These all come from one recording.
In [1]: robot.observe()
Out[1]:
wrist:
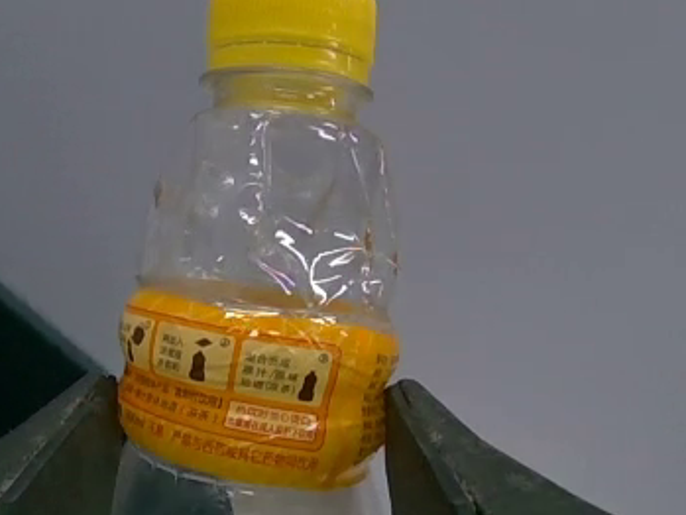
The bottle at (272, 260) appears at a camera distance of 13.6 centimeters.
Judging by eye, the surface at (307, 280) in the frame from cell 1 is 13.6 centimeters from the camera.
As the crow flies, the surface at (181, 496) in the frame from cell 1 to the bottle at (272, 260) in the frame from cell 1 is 4.6 centimeters.
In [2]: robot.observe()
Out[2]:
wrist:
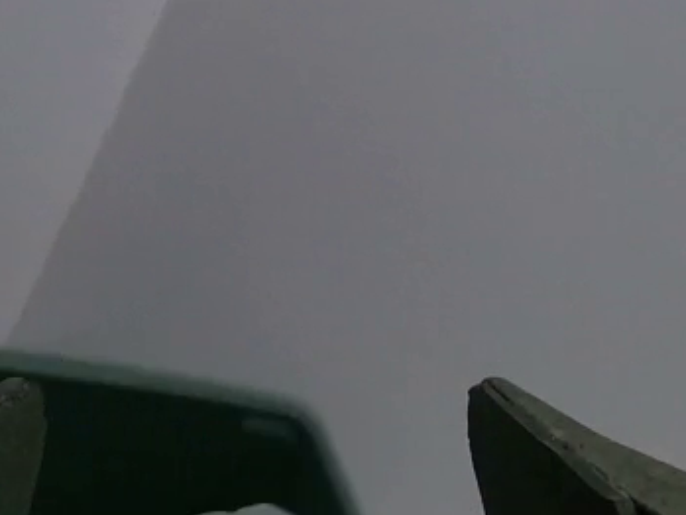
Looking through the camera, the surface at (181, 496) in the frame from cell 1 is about 13.6 centimeters away.
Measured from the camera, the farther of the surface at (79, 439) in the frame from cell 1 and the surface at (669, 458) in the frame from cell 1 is the surface at (669, 458) in the frame from cell 1.
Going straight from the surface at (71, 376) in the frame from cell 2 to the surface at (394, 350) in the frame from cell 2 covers 22.9 centimeters.
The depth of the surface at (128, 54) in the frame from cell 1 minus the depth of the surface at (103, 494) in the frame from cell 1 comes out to 36.4 centimeters.
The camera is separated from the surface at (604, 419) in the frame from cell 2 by 49.6 centimeters.
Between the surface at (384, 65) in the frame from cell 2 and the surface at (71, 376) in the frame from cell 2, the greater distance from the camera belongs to the surface at (384, 65) in the frame from cell 2.
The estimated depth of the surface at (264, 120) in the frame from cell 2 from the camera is 50.1 centimeters.
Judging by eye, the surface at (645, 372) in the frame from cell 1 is 65.2 centimeters from the camera.
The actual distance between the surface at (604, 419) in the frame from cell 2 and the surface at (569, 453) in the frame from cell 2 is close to 42.2 centimeters.
